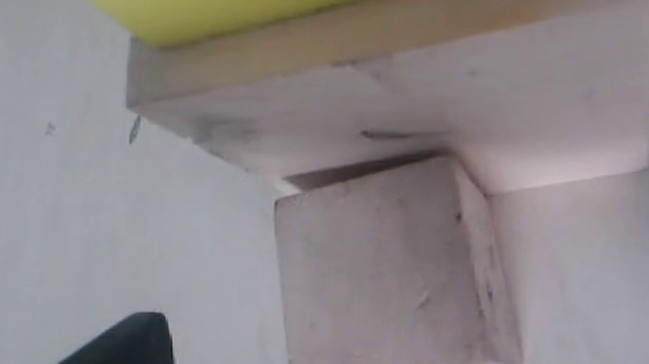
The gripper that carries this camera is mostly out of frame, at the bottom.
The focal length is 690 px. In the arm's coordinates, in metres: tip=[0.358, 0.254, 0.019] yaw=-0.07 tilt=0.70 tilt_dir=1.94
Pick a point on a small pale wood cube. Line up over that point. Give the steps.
Small pale wood cube: pixel (395, 297)
Spot straight below the gripper: (432, 358)
Error right in the picture ≈ -0.007 m
Error up in the picture ≈ 0.011 m
Picture right, in the arm's axes = (cos(yaw), sin(yaw)) = (cos(-0.07), sin(-0.07)) = (0.998, -0.070)
Picture up, in the arm's axes = (-sin(yaw), cos(yaw)) = (0.070, 0.998)
Move = error right * picture right + error up * picture up = -0.007 * (0.998, -0.070) + 0.011 * (0.070, 0.998) = (-0.006, 0.011) m
Goal = tip + move = (0.358, 0.254) + (-0.006, 0.011) = (0.352, 0.265) m
Distance to move = sqrt((-0.006)^2 + 0.011^2) = 0.013 m
Lined up already (within 0.02 m)? 0.013 < 0.02, so yes
